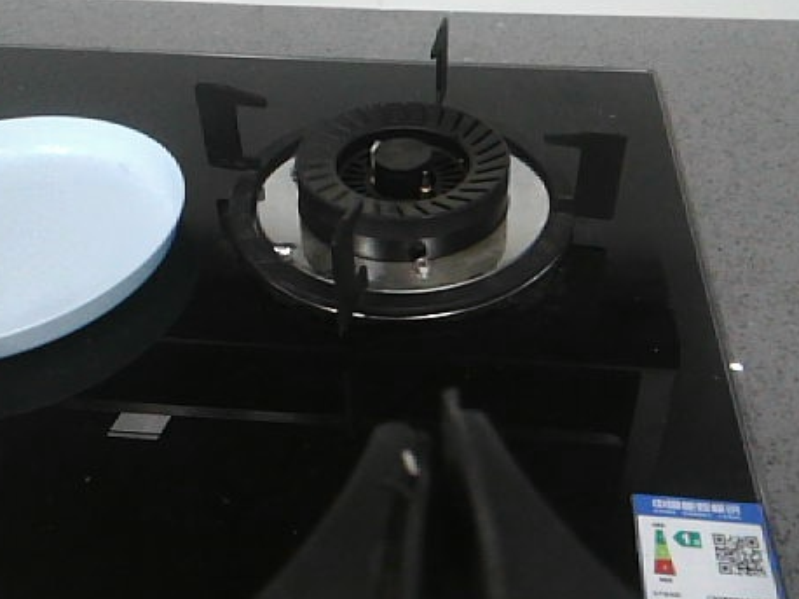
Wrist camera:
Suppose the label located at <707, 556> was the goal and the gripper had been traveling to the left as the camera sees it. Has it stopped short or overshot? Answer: Overshot
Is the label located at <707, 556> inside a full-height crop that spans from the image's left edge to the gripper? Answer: No
